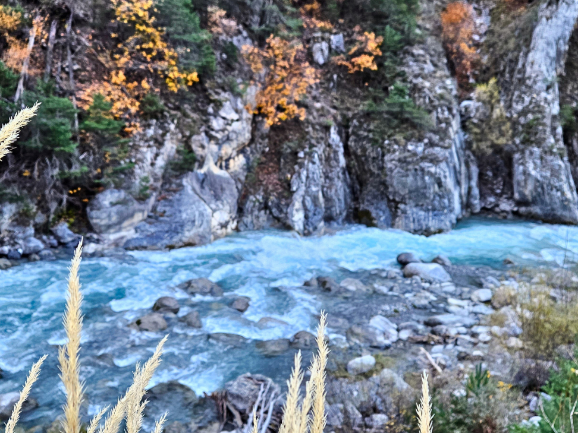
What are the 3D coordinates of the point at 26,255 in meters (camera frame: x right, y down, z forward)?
(-5.64, 0.83, 7.50)

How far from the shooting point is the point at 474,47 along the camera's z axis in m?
16.5

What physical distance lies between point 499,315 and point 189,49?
31.4 feet

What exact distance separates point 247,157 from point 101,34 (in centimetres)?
523

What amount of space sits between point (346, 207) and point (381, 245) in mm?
2276

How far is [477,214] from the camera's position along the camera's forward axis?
560 inches

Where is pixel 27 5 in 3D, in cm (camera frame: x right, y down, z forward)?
(-645, -520, 860)

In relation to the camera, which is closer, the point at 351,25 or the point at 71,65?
the point at 71,65

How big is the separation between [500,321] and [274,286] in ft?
12.9

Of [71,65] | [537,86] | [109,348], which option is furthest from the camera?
[537,86]

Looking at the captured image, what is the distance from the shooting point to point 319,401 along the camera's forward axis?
102cm

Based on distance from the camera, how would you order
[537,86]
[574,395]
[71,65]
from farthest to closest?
[537,86] > [71,65] > [574,395]

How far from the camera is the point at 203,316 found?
20.0ft

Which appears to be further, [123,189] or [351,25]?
[351,25]

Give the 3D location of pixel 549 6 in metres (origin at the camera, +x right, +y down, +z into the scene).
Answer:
(9.57, -7.75, 14.25)

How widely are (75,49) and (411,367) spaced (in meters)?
10.4

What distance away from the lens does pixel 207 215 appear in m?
9.81

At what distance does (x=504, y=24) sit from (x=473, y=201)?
797cm

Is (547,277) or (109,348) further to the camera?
(547,277)

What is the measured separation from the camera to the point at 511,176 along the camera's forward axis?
14162mm

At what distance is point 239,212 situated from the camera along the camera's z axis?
11.0 metres

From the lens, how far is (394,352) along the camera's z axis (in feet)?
17.0

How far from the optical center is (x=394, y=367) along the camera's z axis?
465 centimetres
